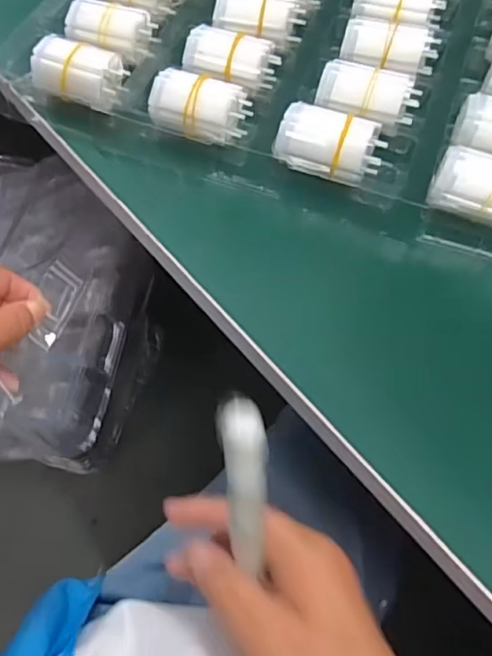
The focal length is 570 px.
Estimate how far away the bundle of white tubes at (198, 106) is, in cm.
37.6
